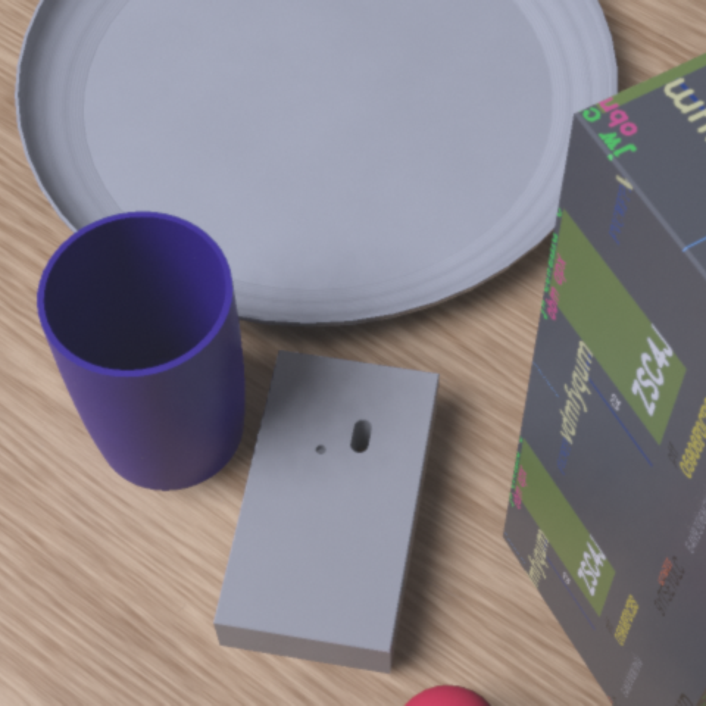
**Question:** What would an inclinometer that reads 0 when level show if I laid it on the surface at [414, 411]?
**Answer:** around 0°

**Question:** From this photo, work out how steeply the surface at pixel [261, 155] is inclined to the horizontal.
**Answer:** around 0°

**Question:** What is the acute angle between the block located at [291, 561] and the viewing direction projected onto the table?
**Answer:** around 12°

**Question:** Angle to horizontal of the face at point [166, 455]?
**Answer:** around 87°

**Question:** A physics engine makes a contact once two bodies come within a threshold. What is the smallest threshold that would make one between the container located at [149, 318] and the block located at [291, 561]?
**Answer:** around 0.8 cm

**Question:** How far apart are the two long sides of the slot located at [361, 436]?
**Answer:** around 0.7 cm

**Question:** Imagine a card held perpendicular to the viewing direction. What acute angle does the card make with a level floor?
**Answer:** around 30°

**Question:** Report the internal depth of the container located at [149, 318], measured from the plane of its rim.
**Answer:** around 9.3 cm

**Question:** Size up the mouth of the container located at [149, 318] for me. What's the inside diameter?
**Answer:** around 6.2 cm

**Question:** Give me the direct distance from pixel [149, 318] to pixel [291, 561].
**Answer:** around 11.3 cm

